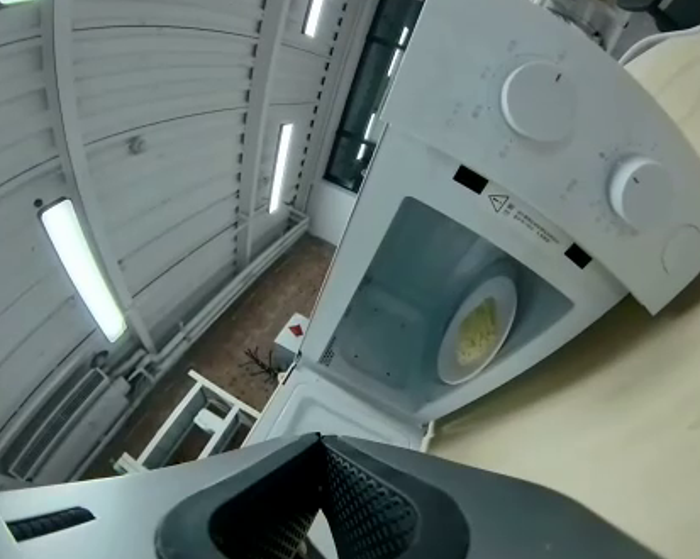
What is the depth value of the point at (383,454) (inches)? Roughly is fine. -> About 3 in.
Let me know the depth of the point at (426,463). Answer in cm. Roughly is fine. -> Around 7 cm.
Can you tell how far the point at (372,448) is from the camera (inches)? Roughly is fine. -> It's roughly 3 in from the lens.
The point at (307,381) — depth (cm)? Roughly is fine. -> About 34 cm.
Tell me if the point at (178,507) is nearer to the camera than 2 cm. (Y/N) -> N
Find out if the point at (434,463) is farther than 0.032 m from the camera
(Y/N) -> Y
